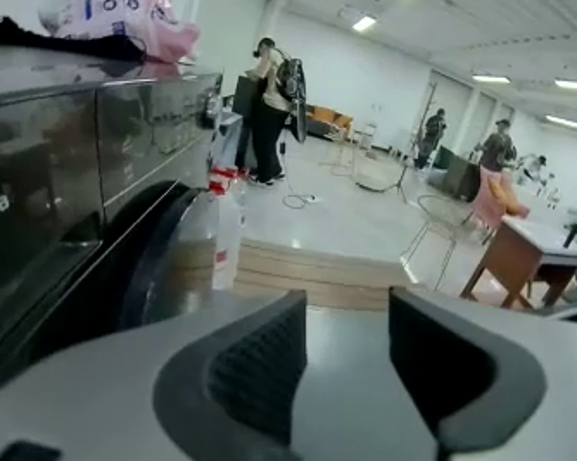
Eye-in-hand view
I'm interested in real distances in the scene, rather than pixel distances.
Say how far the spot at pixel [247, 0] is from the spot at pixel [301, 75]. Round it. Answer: 6 ft
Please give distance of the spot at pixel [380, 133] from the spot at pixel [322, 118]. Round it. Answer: 4 ft
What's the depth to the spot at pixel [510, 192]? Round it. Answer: 9 ft
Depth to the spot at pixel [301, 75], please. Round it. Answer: 8 ft
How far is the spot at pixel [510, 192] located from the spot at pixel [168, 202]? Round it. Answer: 13 ft
